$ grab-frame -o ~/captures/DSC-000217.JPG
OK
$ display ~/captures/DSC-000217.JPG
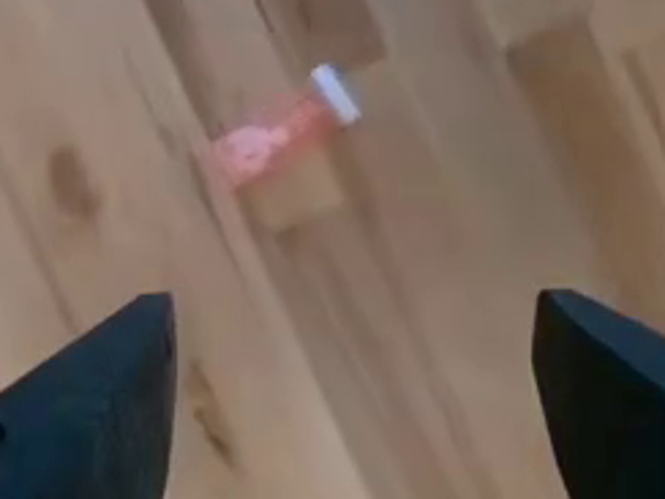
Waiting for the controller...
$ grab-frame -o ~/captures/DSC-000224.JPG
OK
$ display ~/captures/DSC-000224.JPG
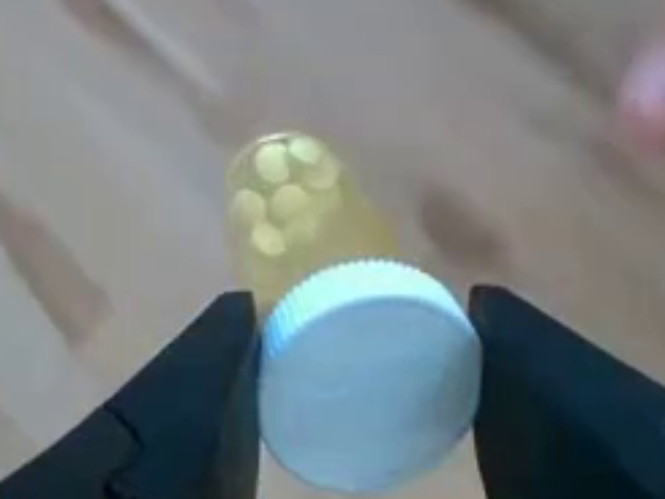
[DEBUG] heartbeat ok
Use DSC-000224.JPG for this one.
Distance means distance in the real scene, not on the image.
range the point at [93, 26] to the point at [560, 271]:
0.212 m
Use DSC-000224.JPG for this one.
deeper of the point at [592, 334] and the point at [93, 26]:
The point at [93, 26]
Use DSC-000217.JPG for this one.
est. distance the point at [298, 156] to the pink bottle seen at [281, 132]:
0.013 m
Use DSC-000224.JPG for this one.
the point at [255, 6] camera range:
0.337 m
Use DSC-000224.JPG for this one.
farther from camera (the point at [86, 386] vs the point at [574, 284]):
The point at [86, 386]
